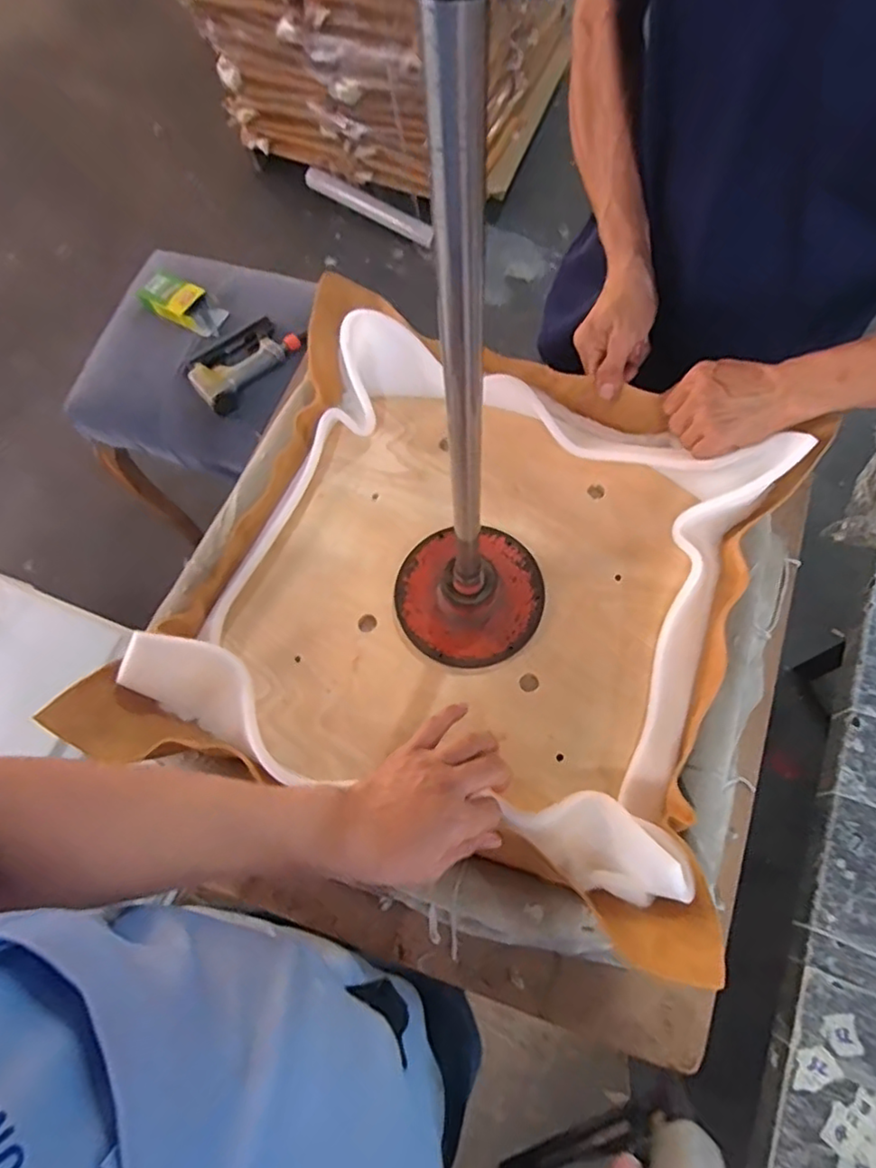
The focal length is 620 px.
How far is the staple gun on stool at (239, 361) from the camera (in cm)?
117.4
